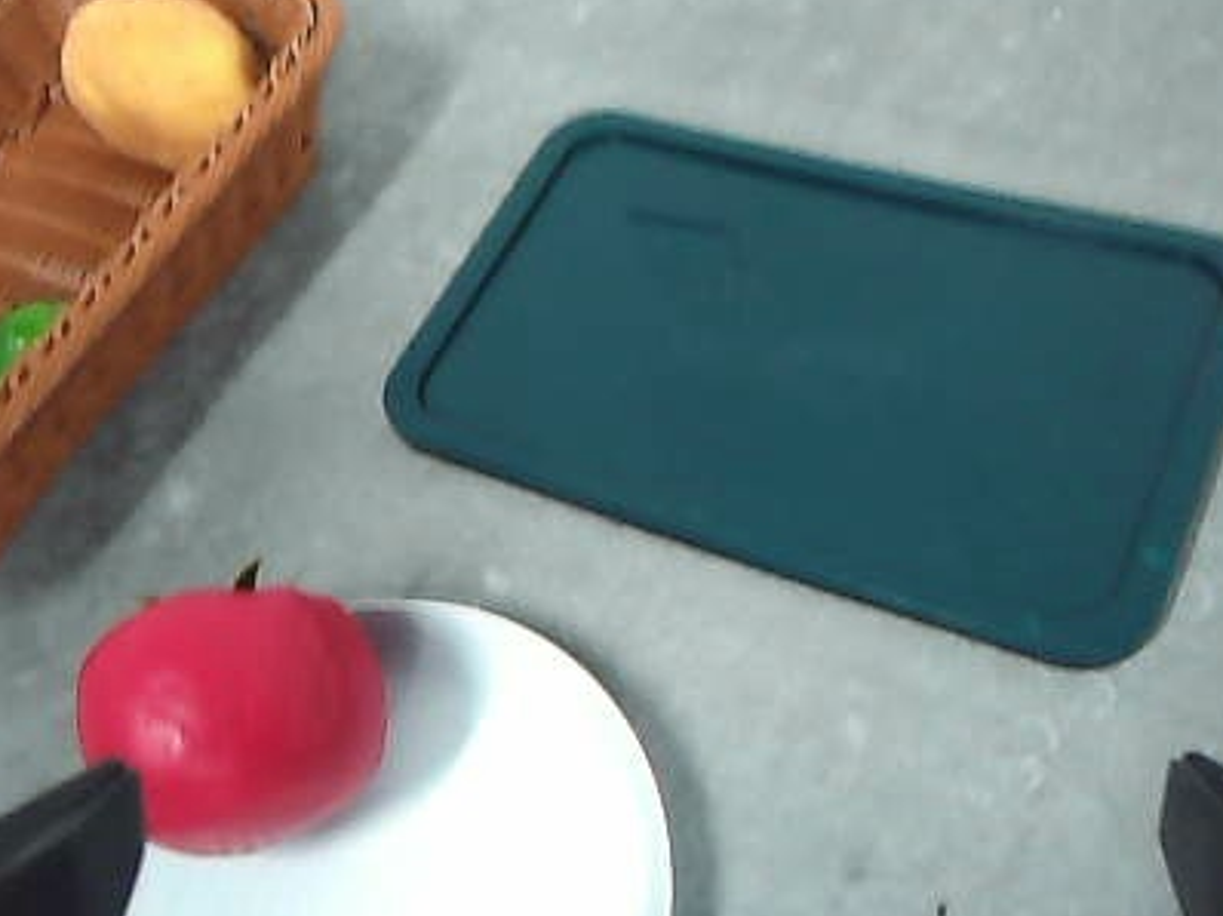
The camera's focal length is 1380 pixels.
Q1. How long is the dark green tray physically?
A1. 26.8 cm, roughly.

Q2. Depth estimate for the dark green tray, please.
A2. About 45.6 cm from the camera.

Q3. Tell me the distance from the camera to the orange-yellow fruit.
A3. I'd estimate 50.6 cm.

